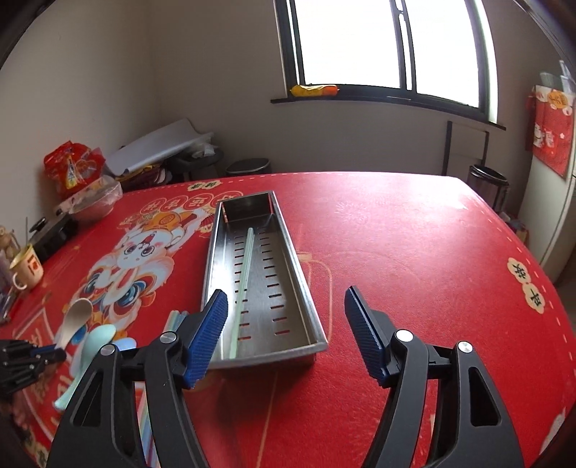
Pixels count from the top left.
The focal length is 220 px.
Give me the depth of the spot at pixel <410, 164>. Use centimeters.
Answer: 112.1 centimeters
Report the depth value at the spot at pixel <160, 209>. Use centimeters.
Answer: 47.8 centimeters
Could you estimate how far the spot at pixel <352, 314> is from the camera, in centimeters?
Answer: 10.1 centimeters
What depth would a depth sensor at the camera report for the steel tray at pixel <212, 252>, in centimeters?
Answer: 24.6 centimeters
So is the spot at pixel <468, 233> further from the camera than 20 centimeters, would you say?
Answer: yes
